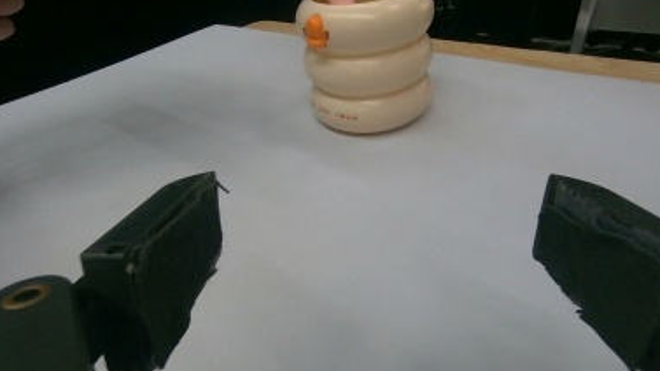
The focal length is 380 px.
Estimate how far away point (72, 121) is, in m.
0.398
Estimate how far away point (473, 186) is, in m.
0.240
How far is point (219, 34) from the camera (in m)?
0.600
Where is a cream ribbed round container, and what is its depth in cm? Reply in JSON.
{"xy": [368, 46], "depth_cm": 25.7}
